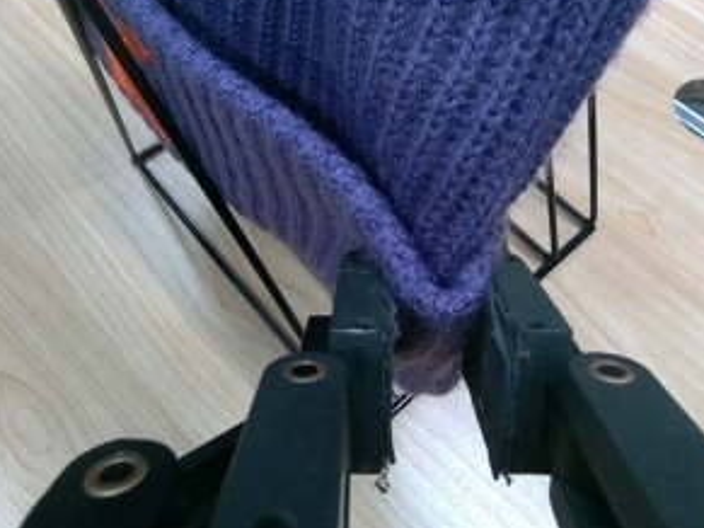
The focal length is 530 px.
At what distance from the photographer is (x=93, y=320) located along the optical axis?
0.829ft

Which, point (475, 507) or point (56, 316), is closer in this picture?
point (475, 507)

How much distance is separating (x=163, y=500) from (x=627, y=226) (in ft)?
0.88

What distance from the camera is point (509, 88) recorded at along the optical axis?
6.1cm

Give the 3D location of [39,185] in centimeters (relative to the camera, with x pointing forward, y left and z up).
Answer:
(28.4, 16.4, 4.2)

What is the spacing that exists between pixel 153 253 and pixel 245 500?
235mm

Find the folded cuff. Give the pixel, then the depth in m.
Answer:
[356,192], 0.077 m

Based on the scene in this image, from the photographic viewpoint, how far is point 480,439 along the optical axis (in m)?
0.23

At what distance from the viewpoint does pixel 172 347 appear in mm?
247

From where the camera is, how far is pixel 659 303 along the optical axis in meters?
0.25

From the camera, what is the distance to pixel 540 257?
259 millimetres

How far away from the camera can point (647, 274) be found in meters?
0.25

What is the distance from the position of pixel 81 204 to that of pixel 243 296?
0.10 m

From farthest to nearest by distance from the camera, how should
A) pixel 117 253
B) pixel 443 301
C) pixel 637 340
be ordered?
pixel 117 253 > pixel 637 340 > pixel 443 301

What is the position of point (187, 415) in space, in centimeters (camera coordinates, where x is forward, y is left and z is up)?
(23.4, 7.1, -6.6)

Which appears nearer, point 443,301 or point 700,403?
point 443,301

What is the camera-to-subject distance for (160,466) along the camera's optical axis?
0.06 m

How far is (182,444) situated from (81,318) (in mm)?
79
